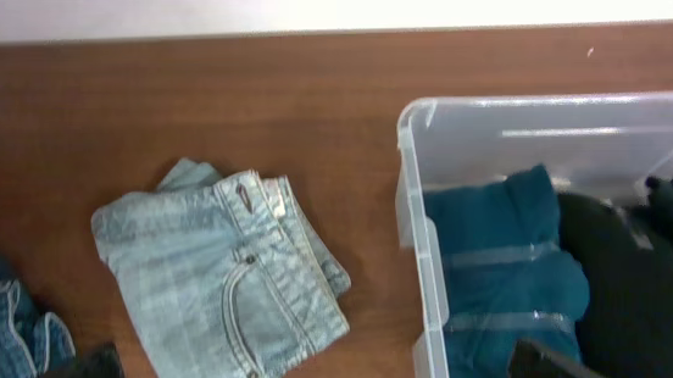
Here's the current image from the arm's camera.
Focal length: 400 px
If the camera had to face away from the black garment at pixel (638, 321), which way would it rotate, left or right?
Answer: left
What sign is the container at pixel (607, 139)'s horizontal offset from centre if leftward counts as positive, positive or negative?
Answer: negative
